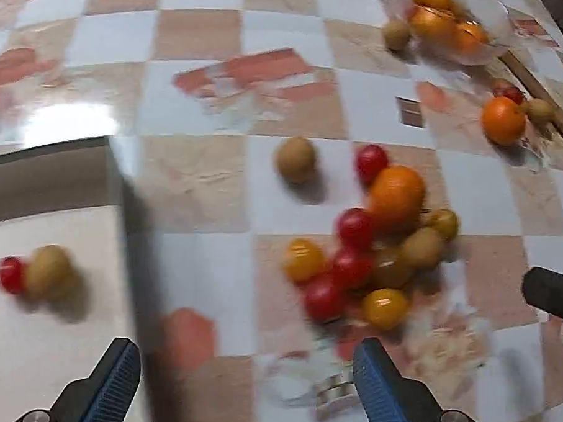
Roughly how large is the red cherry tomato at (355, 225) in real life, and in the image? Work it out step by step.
Real size ~ 2.2 cm
Edges: (355, 208), (355, 249)
Size in the image = 249 - 208 = 41 px
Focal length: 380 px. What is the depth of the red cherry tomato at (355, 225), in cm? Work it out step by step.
Distance from the camera = focal length * real size / size in the image = 380 * 2.2 / 41 = 20.4 cm
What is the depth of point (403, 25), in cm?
25.1
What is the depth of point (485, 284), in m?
0.210
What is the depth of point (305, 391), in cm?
18.2
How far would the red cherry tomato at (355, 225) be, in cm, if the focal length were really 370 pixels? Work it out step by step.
Distance from the camera = focal length * real size / size in the image = 370 * 2.2 / 41 = 19.9 cm
